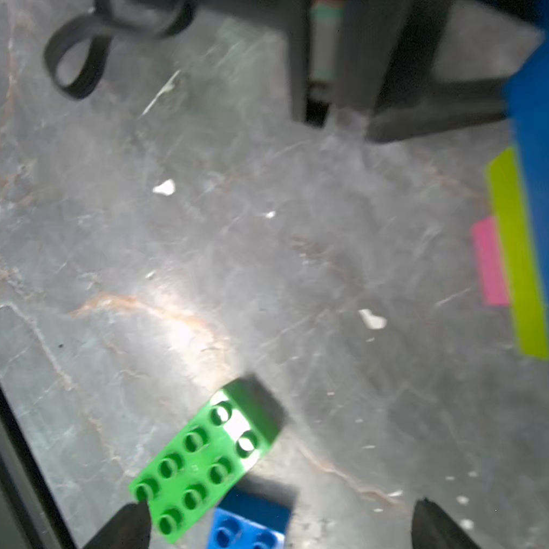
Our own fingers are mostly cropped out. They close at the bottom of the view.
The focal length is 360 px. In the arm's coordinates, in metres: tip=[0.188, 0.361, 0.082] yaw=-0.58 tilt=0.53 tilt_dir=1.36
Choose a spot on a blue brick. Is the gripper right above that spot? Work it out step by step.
Blue brick: at (250, 521)
Spot straight below the gripper: (317, 439)
Gap right in the image: about -0.026 m
Gap up in the image: about -0.029 m
Image right, in the arm's axes = (cos(yaw), sin(yaw)) = (cos(-0.58), sin(-0.58)) = (0.836, -0.548)
Image up, in the arm's axes = (-sin(yaw), cos(yaw)) = (0.548, 0.836)
Move = gap right * image right + gap up * image up = -0.026 * (0.836, -0.548) + (-0.029) * (0.548, 0.836) = (-0.038, -0.010) m
Target = tip + move = (0.188, 0.361) + (-0.038, -0.010) = (0.150, 0.351) m
Distance to move = sqrt((-0.038)^2 + (-0.010)^2) = 0.039 m
Lined up (within 0.02 m)? 0.039 >= 0.02, so no
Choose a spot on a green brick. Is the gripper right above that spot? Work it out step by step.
Green brick: at (225, 440)
Spot straight below the gripper: (317, 439)
Gap right in the image: about -0.037 m
Gap up in the image: about 0.002 m
Image right, in the arm's axes = (cos(yaw), sin(yaw)) = (cos(-0.58), sin(-0.58)) = (0.836, -0.548)
Image up, in the arm's axes = (-sin(yaw), cos(yaw)) = (0.548, 0.836)
Move = gap right * image right + gap up * image up = -0.037 * (0.836, -0.548) + 0.002 * (0.548, 0.836) = (-0.030, 0.022) m
Target = tip + move = (0.188, 0.361) + (-0.030, 0.022) = (0.158, 0.383) m
Distance to move = sqrt((-0.030)^2 + 0.022^2) = 0.037 m
Lined up (within 0.02 m)? 0.037 >= 0.02, so no
